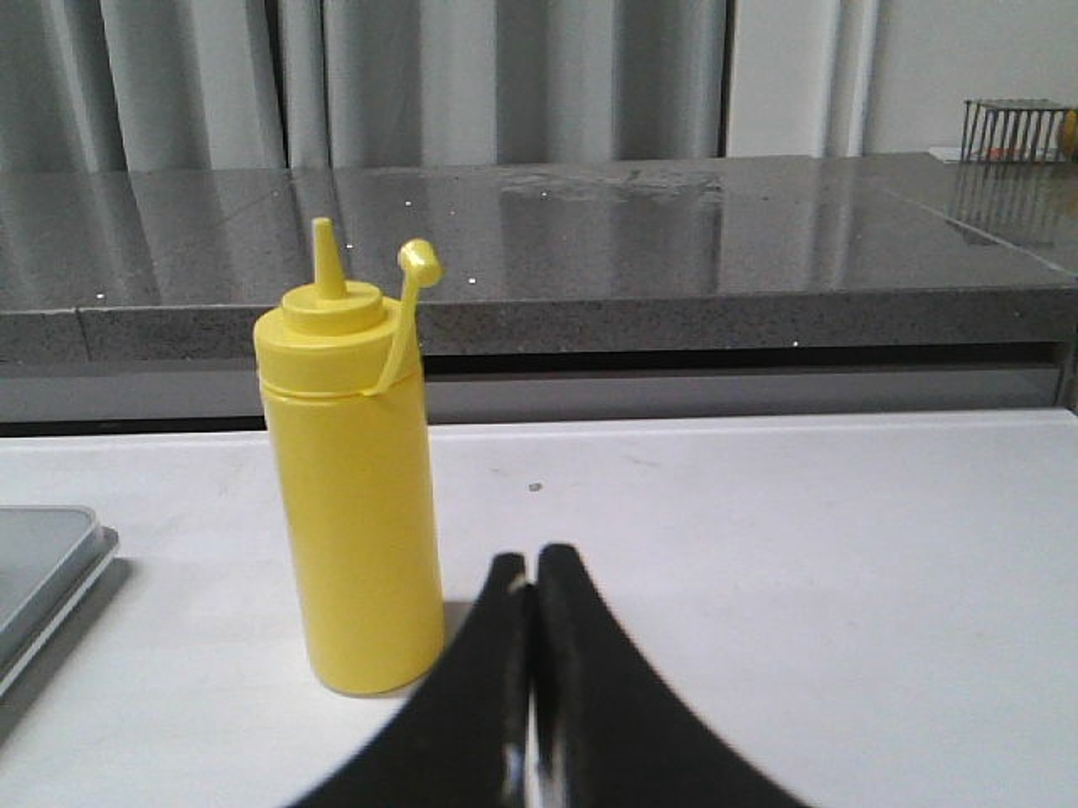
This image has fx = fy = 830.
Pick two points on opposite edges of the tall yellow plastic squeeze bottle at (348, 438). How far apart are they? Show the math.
Actual size ≈ 17.5 cm
Edge pixels: (348, 280), (350, 692)
Size in pixels = sqrt((350 - 348)^2 + (692 - 280)^2) = 412 px
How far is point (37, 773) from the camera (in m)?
0.328
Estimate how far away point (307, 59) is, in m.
1.075
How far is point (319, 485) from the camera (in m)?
0.310
